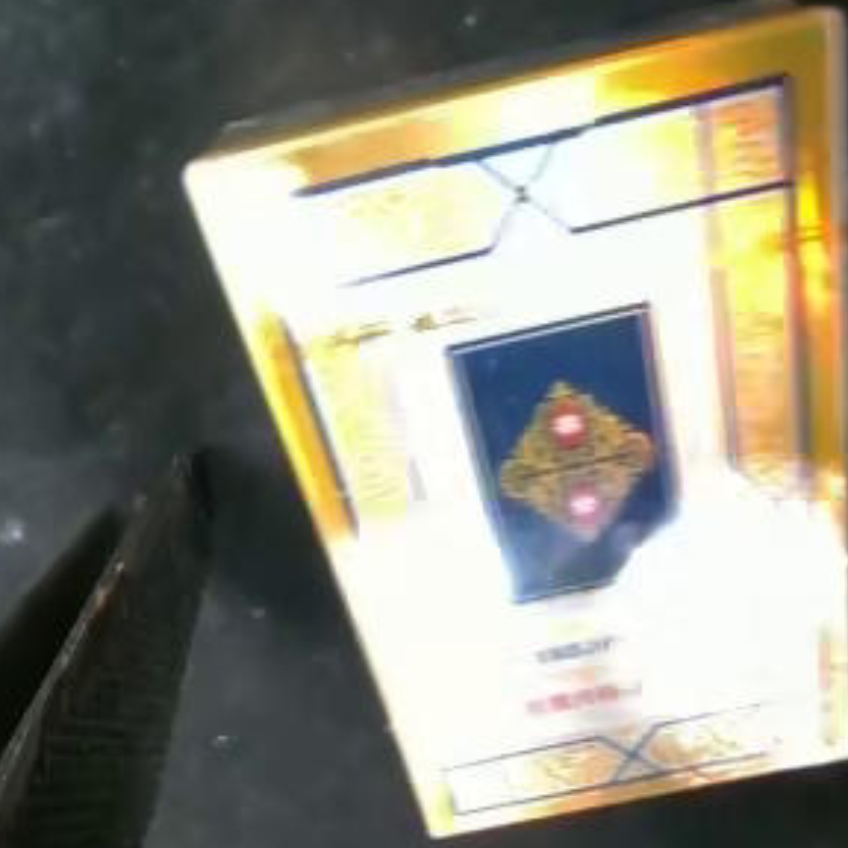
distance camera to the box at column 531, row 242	9 centimetres.
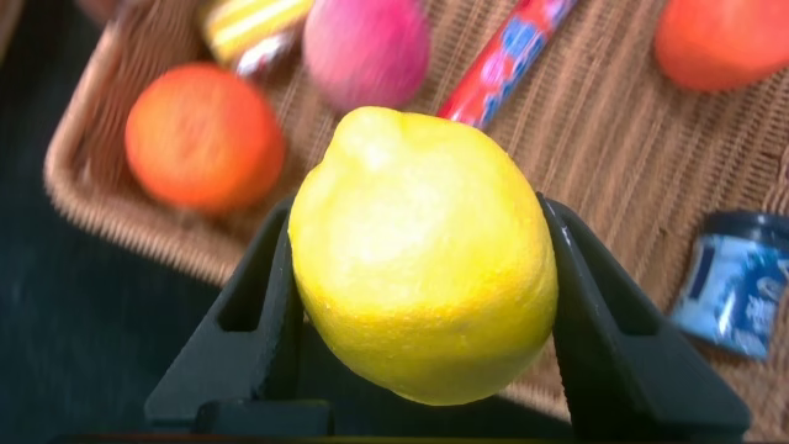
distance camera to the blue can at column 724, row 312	23 centimetres.
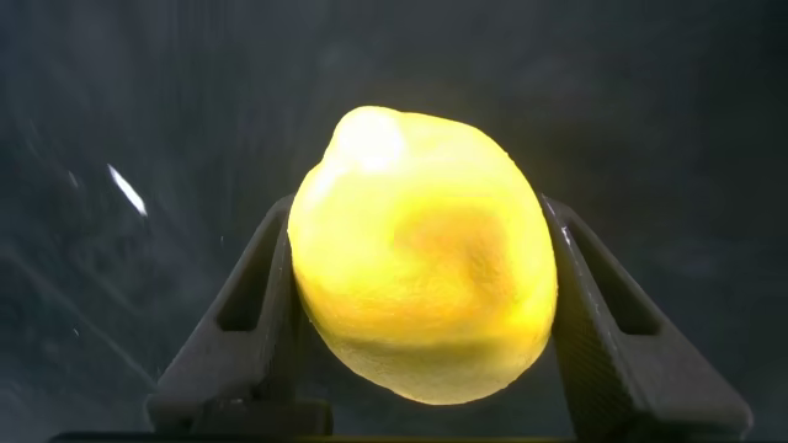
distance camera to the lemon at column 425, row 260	8 centimetres.
